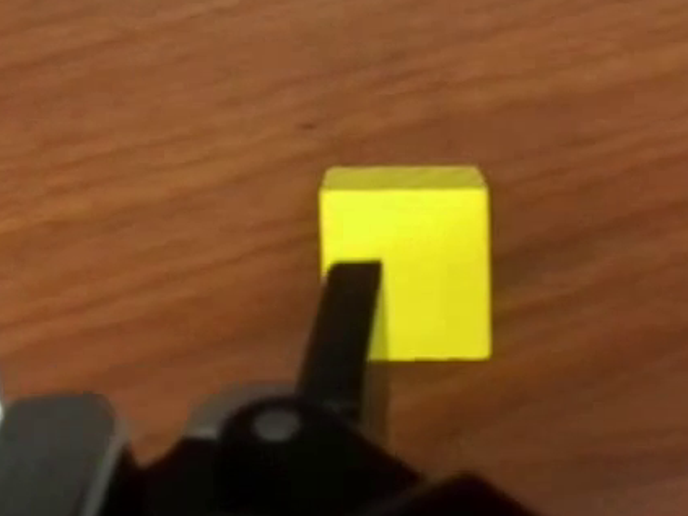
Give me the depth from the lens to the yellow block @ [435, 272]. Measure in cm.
22.8cm
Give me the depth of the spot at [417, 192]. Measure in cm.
22.5cm
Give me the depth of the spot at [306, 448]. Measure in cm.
11.3cm
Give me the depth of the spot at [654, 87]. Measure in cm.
23.1cm
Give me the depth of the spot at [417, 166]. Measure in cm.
23.8cm
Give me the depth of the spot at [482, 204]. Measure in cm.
22.4cm
